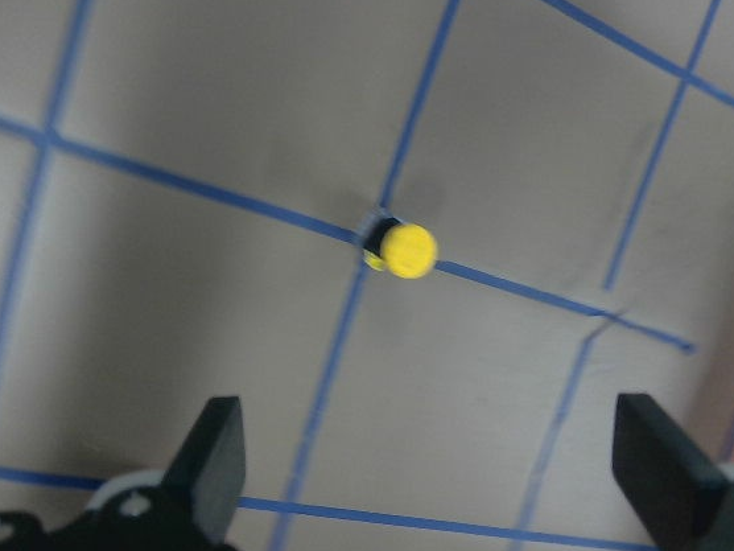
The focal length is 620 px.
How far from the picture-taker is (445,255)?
1.722ft

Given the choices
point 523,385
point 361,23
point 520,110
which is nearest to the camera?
point 361,23

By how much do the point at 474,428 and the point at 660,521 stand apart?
18.48 inches

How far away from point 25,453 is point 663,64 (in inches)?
24.18

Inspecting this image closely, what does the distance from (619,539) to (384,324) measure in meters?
0.385

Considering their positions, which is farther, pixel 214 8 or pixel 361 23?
pixel 361 23

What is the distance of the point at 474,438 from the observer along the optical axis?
579mm

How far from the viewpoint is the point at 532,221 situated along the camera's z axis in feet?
1.781

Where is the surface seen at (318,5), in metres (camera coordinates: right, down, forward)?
(-0.035, -0.196, 0.444)

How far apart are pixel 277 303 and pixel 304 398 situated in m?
0.086

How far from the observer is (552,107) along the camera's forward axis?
20.50 inches

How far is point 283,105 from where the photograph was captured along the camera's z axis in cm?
45.4

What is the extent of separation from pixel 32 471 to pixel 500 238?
41.1cm

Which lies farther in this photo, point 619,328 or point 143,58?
point 619,328

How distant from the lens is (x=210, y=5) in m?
0.423

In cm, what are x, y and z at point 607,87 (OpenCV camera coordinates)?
(21.2, -16.5, 53.3)

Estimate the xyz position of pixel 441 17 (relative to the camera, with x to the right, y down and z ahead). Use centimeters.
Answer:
(5.8, -20.0, 47.3)

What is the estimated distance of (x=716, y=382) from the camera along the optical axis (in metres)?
0.658

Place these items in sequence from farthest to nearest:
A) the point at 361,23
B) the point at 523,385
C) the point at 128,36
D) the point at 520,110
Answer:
the point at 523,385, the point at 520,110, the point at 361,23, the point at 128,36

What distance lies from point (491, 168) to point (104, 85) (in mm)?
302

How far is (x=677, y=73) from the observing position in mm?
552

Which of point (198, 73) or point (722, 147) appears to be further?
point (722, 147)

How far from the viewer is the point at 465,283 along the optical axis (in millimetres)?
537
